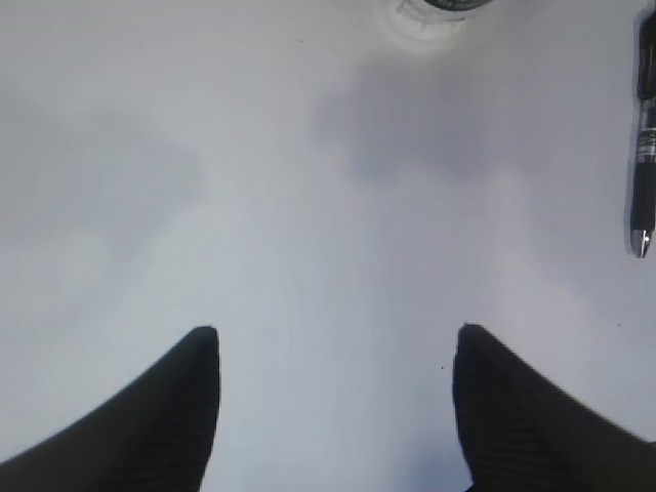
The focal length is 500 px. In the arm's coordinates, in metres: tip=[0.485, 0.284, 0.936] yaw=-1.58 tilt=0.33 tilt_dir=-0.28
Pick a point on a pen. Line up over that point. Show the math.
Pen: at (641, 202)
Where the gripper would land: (308, 270)
Error right in the image ≈ 0.189 m
Error up in the image ≈ 0.039 m
Image right, in the arm's axes = (cos(yaw), sin(yaw)) = (cos(-1.58), sin(-1.58)) = (-0.009, -1.000)
Image up, in the arm's axes = (-sin(yaw), cos(yaw)) = (1.000, -0.009)
Move = error right × image right + error up × image up = 0.189 × (-0.009, -1.000) + 0.039 × (1.000, -0.009) = (0.037, -0.189) m
Goal = tip + move = (0.485, 0.284) + (0.037, -0.189) = (0.522, 0.095) m
Length of the move = √(0.037² + (-0.189)²) = 0.193 m
Lined up before the move (within 0.02 m)? 0.193 ≥ 0.02, so no
